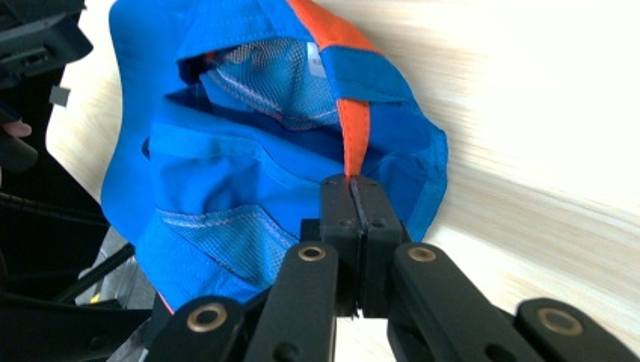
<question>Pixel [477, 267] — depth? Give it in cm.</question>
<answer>12.8 centimetres</answer>
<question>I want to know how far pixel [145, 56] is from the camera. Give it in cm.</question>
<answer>24.0 centimetres</answer>
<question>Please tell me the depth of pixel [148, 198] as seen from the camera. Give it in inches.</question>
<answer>9.7 inches</answer>
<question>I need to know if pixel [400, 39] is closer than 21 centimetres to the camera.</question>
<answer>yes</answer>
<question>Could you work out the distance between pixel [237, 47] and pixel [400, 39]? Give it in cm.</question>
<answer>8.5 centimetres</answer>
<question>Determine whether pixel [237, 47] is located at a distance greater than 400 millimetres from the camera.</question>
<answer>no</answer>
